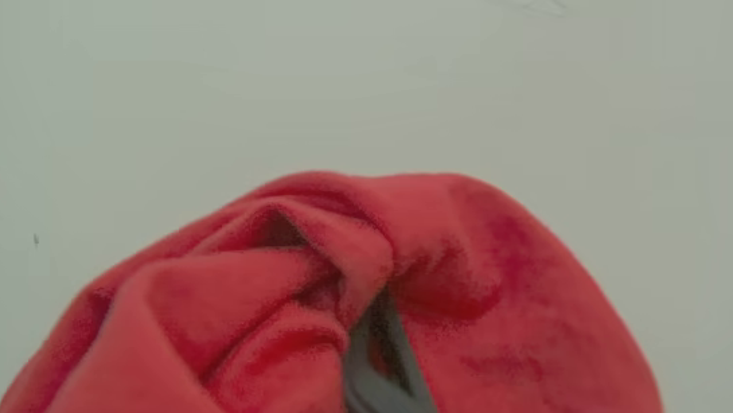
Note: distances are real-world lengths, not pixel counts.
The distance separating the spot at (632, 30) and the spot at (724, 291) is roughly 28 centimetres.
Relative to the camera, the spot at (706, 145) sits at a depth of 64 centimetres.
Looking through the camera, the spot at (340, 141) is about 56 centimetres away.
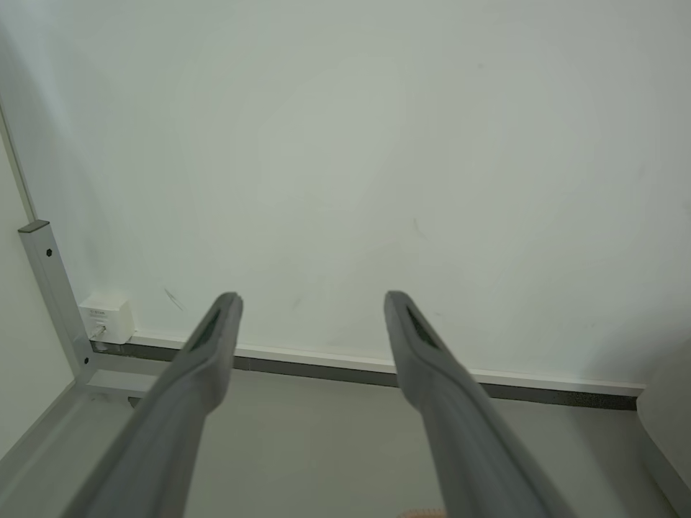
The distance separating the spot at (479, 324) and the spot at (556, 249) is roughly 19 centimetres.
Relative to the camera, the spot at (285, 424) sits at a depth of 66 centimetres.
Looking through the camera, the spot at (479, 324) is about 70 centimetres away.
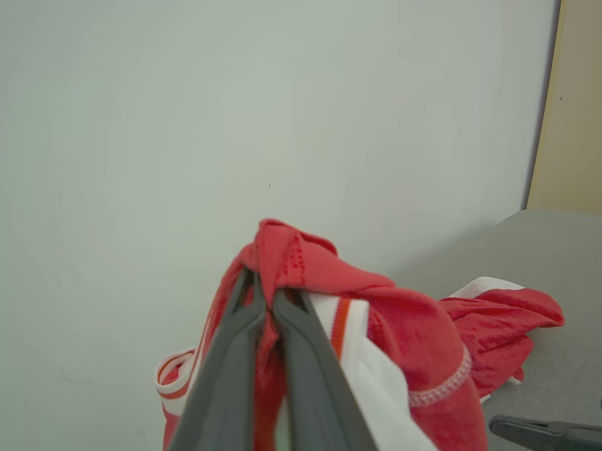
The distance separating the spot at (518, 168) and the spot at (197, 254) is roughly 144 centimetres.
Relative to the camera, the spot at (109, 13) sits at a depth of 39 centimetres.
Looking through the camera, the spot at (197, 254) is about 54 centimetres away.
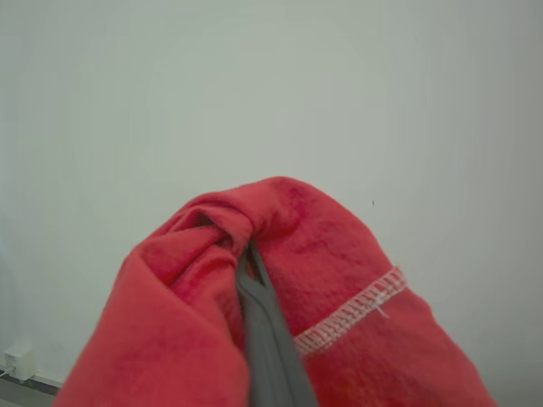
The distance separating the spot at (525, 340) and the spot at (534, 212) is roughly 22 centimetres.
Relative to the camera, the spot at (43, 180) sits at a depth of 65 centimetres.
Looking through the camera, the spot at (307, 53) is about 49 centimetres away.
